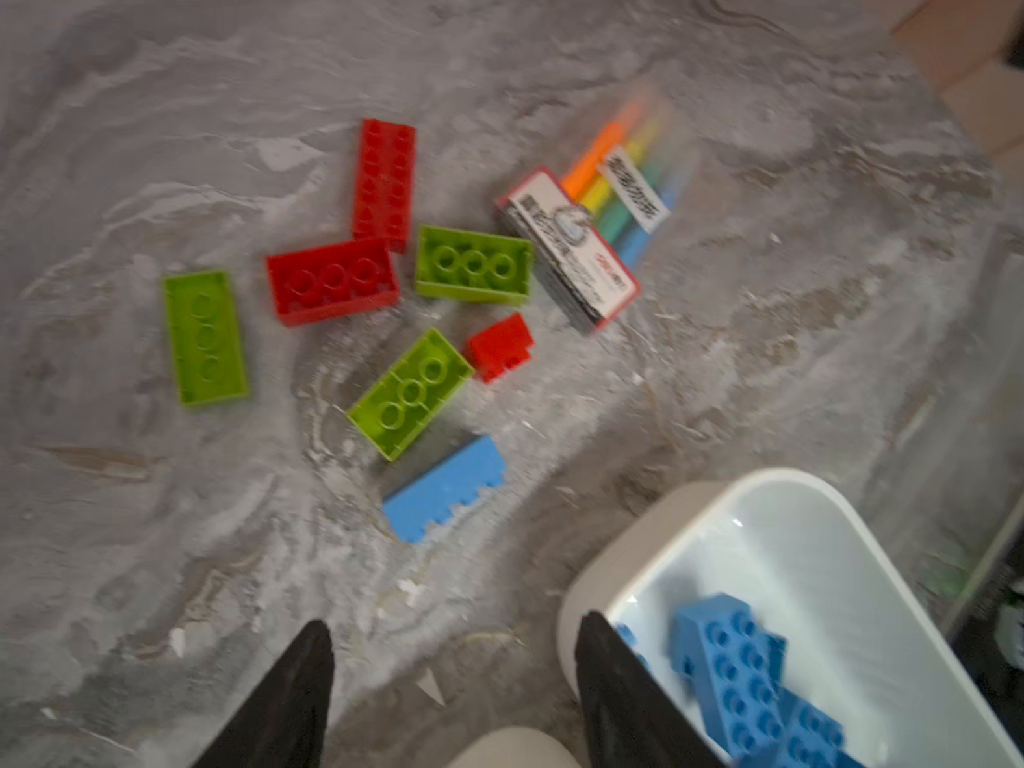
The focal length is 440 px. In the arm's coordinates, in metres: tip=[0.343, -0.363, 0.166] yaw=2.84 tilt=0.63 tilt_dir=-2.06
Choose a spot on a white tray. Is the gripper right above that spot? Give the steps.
White tray: pixel (767, 538)
Where the gripper would land: (414, 542)
Offset right in the picture ≈ 0.211 m
Offset up in the picture ≈ -0.007 m
Picture right, in the arm's axes = (cos(yaw), sin(yaw)) = (cos(2.84), sin(2.84)) = (-0.955, 0.297)
Picture up, in the arm's axes = (-sin(yaw), cos(yaw)) = (-0.297, -0.955)
Move = offset right · picture right + offset up · picture up = 0.211 · (-0.955, 0.297) + (-0.007) · (-0.297, -0.955) = (-0.199, 0.069) m
Target = tip + move = (0.343, -0.363) + (-0.199, 0.069) = (0.144, -0.294) m
Distance to move = √((-0.199)² + 0.069²) = 0.211 m
Lined up (within 0.02 m)? 0.211 ≥ 0.02, so no
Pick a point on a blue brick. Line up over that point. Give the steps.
Blue brick: pixel (720, 647)
Where the gripper would land: (414, 542)
Offset right in the picture ≈ 0.157 m
Offset up in the picture ≈ -0.053 m
Picture right, in the arm's axes = (cos(yaw), sin(yaw)) = (cos(2.84), sin(2.84)) = (-0.955, 0.297)
Picture up, in the arm's axes = (-sin(yaw), cos(yaw)) = (-0.297, -0.955)
Move = offset right · picture right + offset up · picture up = 0.157 · (-0.955, 0.297) + (-0.053) · (-0.297, -0.955) = (-0.134, 0.097) m
Target = tip + move = (0.343, -0.363) + (-0.134, 0.097) = (0.209, -0.266) m
Distance to move = √((-0.134)² + 0.097²) = 0.165 m
Already lined up (within 0.02 m)? 0.165 ≥ 0.02, so no
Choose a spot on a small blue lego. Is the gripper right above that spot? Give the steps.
Small blue lego: pixel (425, 501)
Where the gripper would land: (414, 542)
Offset right in the picture ≈ 0.005 m
Offset up in the picture ≈ 0.018 m
Picture right, in the arm's axes = (cos(yaw), sin(yaw)) = (cos(2.84), sin(2.84)) = (-0.955, 0.297)
Picture up, in the arm's axes = (-sin(yaw), cos(yaw)) = (-0.297, -0.955)
Move = offset right · picture right + offset up · picture up = 0.005 · (-0.955, 0.297) + 0.018 · (-0.297, -0.955) = (-0.010, -0.016) m
Target = tip + move = (0.343, -0.363) + (-0.010, -0.016) = (0.333, -0.379) m
Distance to move = √((-0.010)² + (-0.016)²) = 0.019 m
Lined up (within 0.02 m)? 0.019 < 0.02, so yes
